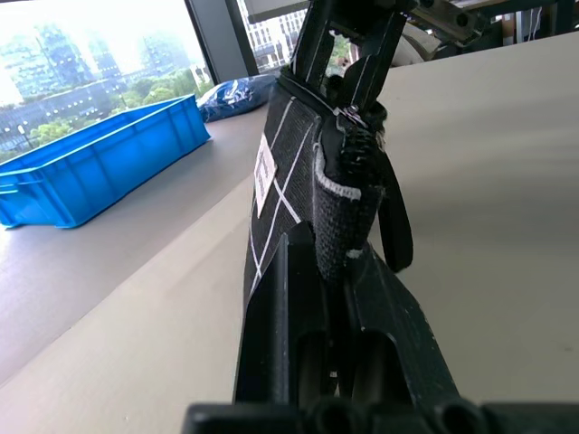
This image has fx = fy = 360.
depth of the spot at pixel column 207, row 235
30.0cm
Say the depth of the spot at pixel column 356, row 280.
6.7cm
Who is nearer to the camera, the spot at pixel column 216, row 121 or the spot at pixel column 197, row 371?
The spot at pixel column 197, row 371
